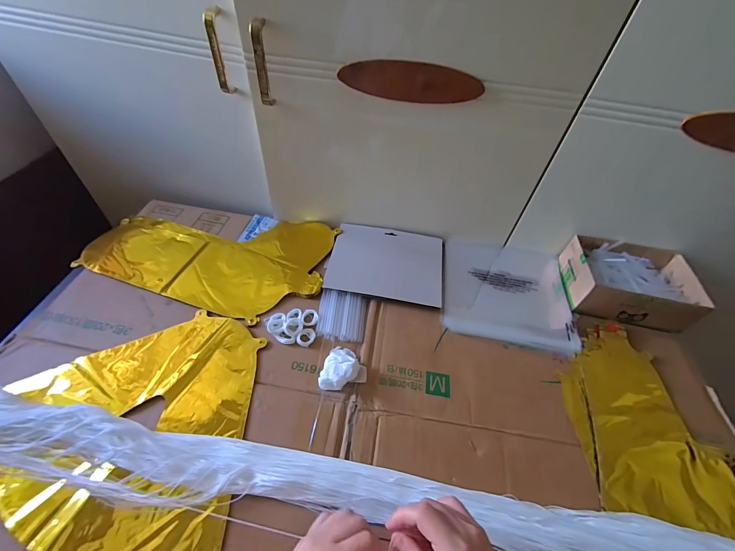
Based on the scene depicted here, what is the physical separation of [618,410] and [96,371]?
0.700 meters

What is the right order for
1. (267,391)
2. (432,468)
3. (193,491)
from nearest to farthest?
1. (193,491)
2. (432,468)
3. (267,391)

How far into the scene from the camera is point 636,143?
54.5 cm

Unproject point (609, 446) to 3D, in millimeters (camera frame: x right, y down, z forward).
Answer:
(306, 216, 421)

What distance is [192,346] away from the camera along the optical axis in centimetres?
46.0

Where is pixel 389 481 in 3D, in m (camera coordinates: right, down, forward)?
(0.024, 0.226, 0.366)

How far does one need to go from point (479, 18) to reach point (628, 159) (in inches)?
28.15

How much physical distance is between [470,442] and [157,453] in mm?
362

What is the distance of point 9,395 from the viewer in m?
0.399

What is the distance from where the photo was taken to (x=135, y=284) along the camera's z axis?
53.2 cm

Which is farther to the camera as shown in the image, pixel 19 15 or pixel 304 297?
pixel 19 15

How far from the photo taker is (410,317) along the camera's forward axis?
1.760ft

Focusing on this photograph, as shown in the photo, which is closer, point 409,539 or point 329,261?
point 409,539

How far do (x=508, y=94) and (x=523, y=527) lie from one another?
68.5 centimetres

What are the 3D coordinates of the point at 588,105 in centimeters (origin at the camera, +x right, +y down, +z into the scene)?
(39.4, -30.2, 59.3)

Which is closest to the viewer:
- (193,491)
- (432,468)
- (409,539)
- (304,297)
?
(409,539)

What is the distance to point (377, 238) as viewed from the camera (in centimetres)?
63.6

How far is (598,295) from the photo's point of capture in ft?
1.755

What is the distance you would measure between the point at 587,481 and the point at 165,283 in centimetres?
64.9

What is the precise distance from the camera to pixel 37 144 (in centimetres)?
83.2

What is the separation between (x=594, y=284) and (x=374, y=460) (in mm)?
425

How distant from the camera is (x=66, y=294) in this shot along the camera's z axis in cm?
52.4

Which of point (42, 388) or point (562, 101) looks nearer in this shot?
point (42, 388)
